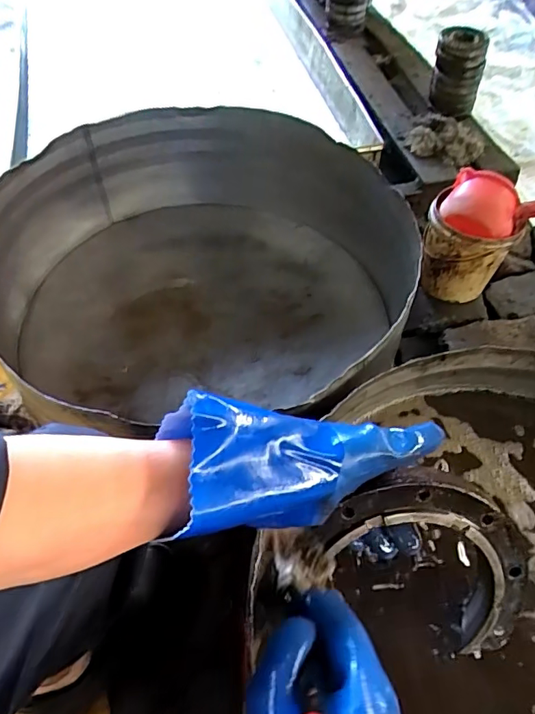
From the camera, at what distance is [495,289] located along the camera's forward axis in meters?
1.079

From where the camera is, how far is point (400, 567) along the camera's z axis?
19.51 inches

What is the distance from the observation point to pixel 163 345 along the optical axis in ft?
2.632

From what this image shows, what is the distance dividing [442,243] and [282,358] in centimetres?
40.9

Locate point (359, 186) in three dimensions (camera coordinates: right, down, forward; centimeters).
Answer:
(15.9, -29.4, 88.8)

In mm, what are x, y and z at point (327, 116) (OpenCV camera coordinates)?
(144, -576, 1245)

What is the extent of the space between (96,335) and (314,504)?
1.834 ft

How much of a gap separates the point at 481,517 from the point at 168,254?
0.689 metres

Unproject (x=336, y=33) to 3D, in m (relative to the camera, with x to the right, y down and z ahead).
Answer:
(0.198, -0.917, 1.483)

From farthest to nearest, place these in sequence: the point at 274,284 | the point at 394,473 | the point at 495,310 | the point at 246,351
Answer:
1. the point at 495,310
2. the point at 274,284
3. the point at 246,351
4. the point at 394,473

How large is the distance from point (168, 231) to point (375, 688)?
828 millimetres

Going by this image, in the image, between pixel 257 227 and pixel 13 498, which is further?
pixel 257 227

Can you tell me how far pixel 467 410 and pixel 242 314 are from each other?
0.392 meters

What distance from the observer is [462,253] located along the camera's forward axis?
94.0 cm

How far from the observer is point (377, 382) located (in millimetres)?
564

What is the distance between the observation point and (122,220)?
966 mm

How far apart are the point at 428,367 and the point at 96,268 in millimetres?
596

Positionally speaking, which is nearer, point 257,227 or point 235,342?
point 235,342

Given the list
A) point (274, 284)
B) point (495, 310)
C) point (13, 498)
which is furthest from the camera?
point (495, 310)

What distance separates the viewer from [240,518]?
344 millimetres

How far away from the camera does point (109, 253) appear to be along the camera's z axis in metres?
0.915

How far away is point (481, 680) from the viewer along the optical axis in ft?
1.444

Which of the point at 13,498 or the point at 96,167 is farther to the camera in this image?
the point at 96,167
